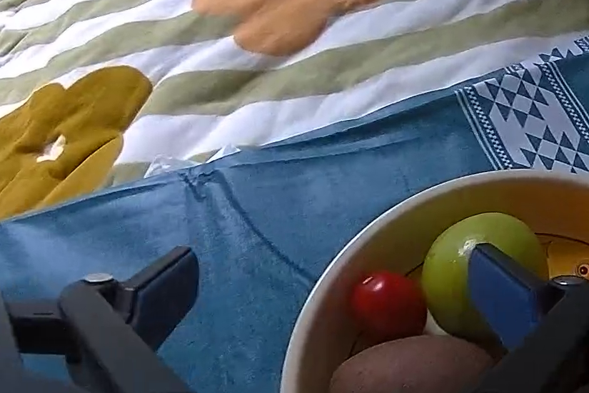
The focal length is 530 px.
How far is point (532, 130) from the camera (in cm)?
29.6
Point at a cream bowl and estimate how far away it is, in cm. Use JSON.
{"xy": [343, 267], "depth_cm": 21.7}
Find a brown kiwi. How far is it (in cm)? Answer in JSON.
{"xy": [407, 366], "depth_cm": 17.9}
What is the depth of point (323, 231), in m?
0.269
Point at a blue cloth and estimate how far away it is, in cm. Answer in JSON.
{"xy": [235, 210], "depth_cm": 28.1}
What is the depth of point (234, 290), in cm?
25.1
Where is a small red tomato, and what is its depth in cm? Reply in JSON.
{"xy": [385, 302], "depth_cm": 20.6}
